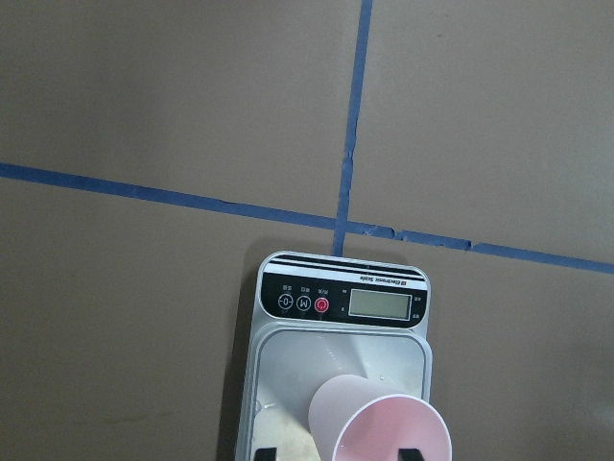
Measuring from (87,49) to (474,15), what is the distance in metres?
0.339

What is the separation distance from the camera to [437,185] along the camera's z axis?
405 mm

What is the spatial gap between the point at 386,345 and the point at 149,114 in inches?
10.10

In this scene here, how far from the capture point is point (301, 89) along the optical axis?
1.229 feet

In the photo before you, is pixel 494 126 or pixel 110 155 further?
pixel 494 126

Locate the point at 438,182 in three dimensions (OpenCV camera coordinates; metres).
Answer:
(0.119, -0.046, 0.406)

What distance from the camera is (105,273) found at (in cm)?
33.2

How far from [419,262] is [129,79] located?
0.283 meters

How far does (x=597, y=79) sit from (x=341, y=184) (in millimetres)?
302

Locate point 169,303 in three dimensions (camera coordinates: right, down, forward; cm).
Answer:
(-10.6, 5.4, 34.4)

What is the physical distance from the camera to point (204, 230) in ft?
1.154

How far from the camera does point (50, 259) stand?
323 millimetres

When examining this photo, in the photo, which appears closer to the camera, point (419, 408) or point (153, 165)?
point (419, 408)

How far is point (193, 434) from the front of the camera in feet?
1.135

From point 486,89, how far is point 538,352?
25.7cm

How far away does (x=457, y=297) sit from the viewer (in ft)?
1.339

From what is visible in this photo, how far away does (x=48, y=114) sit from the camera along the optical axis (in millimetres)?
325

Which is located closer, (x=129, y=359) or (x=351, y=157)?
(x=129, y=359)

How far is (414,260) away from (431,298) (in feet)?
0.122

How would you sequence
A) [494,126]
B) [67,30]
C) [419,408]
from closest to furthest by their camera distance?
[419,408]
[67,30]
[494,126]

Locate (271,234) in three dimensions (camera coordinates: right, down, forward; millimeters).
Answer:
(-30, 1, 365)

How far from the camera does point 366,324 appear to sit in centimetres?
36.3

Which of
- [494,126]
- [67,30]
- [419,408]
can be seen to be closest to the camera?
[419,408]
